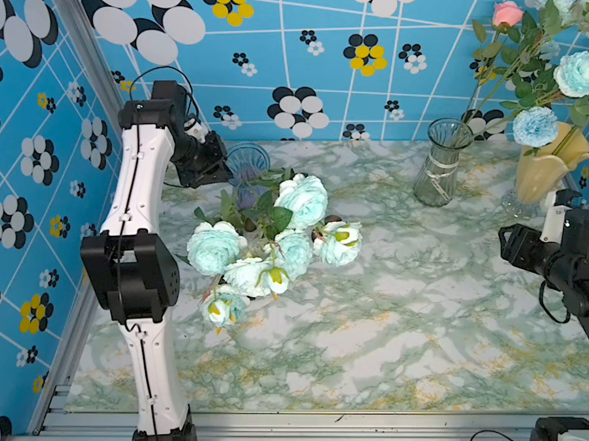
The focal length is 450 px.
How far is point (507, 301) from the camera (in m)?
0.944
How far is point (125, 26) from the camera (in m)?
0.985
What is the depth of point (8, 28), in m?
0.768
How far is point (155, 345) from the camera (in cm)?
60.5
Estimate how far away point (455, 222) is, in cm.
108.2
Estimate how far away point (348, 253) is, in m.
0.622
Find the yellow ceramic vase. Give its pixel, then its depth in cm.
(540, 169), 94.1 cm
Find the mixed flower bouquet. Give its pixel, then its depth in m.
(560, 68), 0.703 m
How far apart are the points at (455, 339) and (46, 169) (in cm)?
88.6
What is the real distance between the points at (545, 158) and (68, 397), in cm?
103.4
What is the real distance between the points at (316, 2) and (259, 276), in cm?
65.9
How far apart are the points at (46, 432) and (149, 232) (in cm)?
55.6
